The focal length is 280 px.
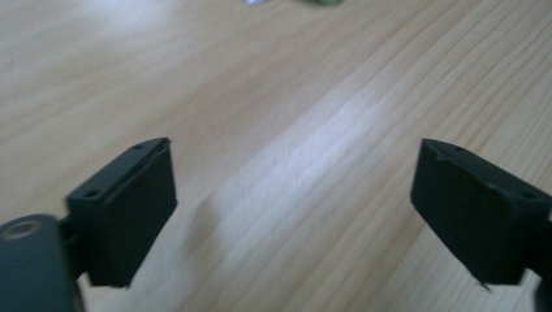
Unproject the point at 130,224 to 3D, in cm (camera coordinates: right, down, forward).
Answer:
(-3.7, 1.8, 7.2)

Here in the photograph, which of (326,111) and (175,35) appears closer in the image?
(326,111)

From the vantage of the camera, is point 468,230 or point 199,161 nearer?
point 468,230

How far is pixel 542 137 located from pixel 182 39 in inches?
7.73

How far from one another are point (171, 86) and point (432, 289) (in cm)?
15.2

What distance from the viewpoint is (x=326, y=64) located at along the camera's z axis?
156mm

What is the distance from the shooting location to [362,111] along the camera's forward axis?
0.471 ft

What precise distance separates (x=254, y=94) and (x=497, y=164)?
0.122 metres

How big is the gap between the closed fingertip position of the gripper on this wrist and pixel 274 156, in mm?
23

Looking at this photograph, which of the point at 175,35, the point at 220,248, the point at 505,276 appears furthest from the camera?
the point at 175,35

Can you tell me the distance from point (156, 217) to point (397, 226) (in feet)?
0.311

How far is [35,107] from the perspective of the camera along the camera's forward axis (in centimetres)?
14.1

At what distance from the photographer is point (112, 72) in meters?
0.152

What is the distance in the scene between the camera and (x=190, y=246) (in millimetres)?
114

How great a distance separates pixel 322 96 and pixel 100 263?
119 millimetres

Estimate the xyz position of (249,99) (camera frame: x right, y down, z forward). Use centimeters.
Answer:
(-1.3, -2.9, 14.6)

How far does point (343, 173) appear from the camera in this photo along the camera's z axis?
0.129 m

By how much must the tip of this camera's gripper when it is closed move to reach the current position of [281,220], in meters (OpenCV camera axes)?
(-0.008, 0.021, 0.007)

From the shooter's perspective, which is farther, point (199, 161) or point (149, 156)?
point (199, 161)

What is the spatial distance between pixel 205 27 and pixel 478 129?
6.27 inches

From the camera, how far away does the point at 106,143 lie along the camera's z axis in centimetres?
13.3

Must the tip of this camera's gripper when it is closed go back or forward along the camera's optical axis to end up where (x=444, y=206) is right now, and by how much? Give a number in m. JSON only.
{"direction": "back", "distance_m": 0.030}

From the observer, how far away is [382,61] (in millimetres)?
158

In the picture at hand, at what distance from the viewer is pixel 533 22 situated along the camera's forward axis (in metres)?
0.174

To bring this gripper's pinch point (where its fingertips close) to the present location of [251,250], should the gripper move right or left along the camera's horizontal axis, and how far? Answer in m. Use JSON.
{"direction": "left", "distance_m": 0.020}

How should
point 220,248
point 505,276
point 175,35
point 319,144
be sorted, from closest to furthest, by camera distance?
point 505,276
point 220,248
point 319,144
point 175,35

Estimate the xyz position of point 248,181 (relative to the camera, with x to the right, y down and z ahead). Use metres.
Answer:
(-0.012, 0.012, 0.127)
